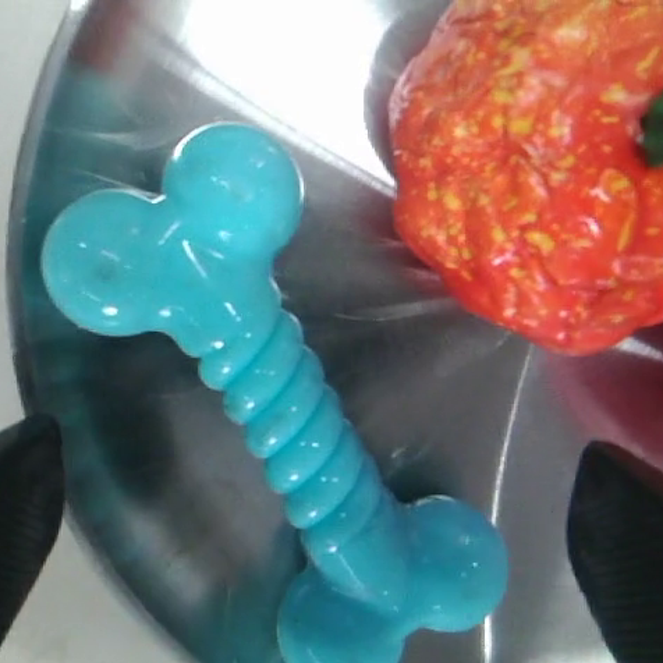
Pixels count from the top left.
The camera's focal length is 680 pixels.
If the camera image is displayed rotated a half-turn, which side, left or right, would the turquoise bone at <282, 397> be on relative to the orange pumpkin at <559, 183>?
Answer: Right.
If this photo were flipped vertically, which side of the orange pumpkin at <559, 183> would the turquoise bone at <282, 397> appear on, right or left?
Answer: Left.
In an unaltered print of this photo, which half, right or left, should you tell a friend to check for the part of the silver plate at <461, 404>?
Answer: Right.
